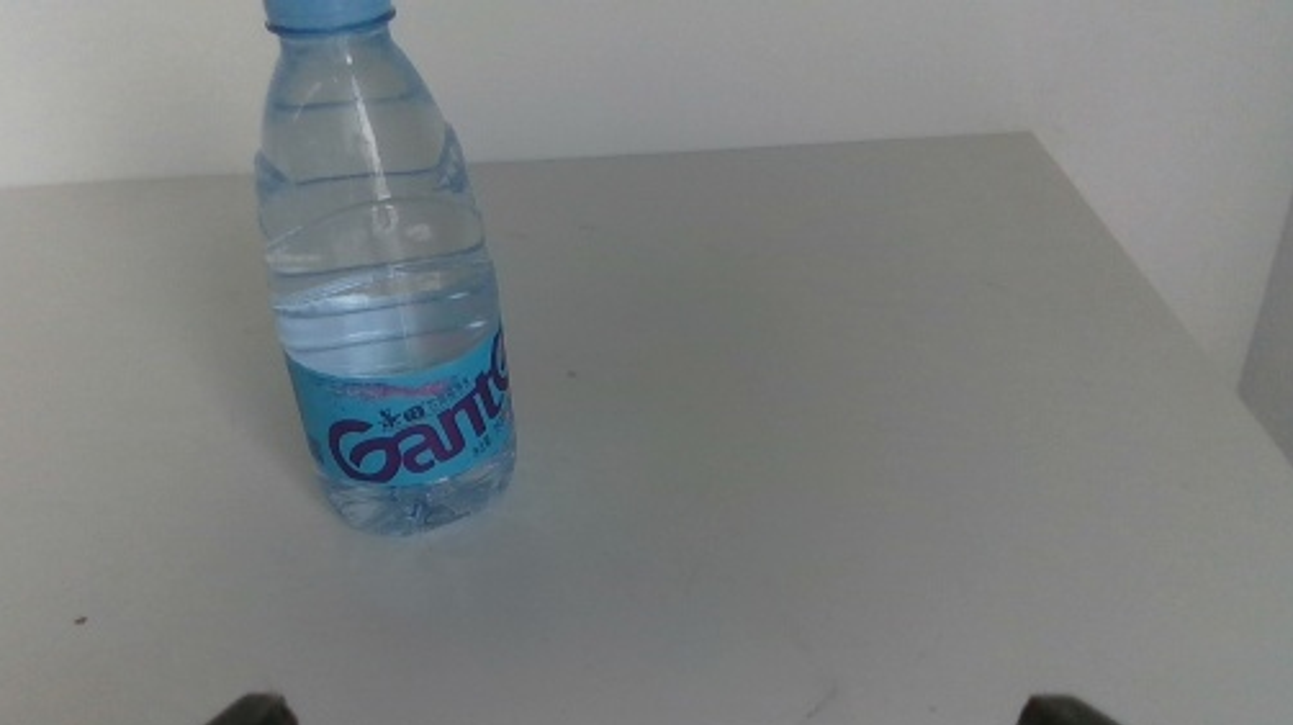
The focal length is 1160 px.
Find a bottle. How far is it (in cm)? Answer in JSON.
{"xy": [371, 219], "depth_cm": 31.4}
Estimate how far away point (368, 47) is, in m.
0.307
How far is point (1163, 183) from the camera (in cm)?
64.4
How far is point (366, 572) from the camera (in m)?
0.354
